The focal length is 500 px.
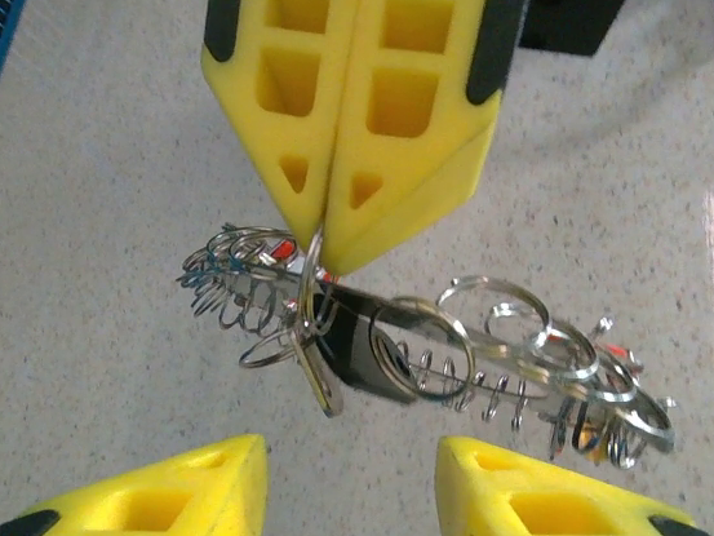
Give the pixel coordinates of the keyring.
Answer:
[497, 350]

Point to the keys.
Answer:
[316, 379]

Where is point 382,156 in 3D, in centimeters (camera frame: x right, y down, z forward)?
(0.4, -1.8, 8.1)

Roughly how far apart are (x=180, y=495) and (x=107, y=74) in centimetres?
55.9

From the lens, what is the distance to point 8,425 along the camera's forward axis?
42.0 centimetres

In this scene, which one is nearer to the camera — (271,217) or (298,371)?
(298,371)

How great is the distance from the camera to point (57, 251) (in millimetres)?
464

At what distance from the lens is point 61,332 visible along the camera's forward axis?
43.2cm

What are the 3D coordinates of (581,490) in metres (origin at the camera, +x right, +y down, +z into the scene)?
(0.031, 0.031, 0.069)

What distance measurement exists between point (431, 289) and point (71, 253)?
33.7cm

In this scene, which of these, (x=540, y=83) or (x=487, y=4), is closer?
(x=487, y=4)

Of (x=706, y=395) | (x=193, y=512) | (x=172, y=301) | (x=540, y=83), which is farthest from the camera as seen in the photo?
(x=172, y=301)

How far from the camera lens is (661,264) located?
303 mm

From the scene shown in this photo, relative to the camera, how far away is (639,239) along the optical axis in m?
0.311

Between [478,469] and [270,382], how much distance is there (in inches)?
11.72

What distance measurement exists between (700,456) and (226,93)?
0.305 metres

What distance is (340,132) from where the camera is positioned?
0.082 meters

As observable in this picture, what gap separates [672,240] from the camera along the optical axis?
1.001 feet

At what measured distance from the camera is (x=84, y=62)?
53.6cm
